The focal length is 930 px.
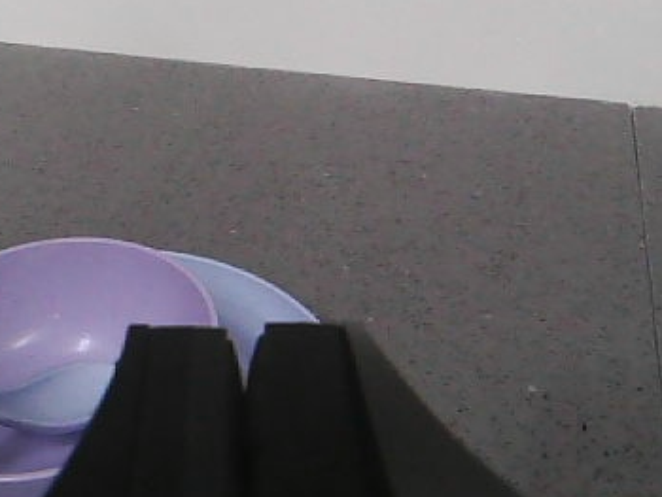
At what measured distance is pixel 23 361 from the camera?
0.419 m

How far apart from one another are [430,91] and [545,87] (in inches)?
3.12

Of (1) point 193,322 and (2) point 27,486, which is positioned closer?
(2) point 27,486

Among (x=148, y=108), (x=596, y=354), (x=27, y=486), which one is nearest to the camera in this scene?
(x=27, y=486)

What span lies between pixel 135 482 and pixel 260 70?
2.096 ft

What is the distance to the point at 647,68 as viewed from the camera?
2.118 feet

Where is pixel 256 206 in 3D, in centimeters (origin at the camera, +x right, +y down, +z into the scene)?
(-4.3, -2.4, 55.0)

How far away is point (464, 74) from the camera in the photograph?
677 mm

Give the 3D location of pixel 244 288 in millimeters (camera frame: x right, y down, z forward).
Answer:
(-40, 19, 446)

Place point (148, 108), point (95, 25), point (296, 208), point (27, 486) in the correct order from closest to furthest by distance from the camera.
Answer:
point (27, 486)
point (296, 208)
point (148, 108)
point (95, 25)

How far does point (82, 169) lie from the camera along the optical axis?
0.583 metres

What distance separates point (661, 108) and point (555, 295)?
23.1 centimetres

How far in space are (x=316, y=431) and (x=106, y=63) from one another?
2.172 feet

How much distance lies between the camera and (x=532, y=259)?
514 mm

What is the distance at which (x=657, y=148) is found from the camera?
61.3cm

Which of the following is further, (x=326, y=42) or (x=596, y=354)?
(x=326, y=42)

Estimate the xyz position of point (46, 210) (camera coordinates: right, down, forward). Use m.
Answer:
(-0.168, -0.022, 0.545)

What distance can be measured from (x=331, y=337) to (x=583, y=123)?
557mm

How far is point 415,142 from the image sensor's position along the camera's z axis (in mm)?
615

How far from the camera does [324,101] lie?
0.662 m

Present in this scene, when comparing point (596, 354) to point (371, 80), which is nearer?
point (596, 354)

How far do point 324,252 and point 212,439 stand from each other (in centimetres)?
42.5

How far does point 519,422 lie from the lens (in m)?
0.421
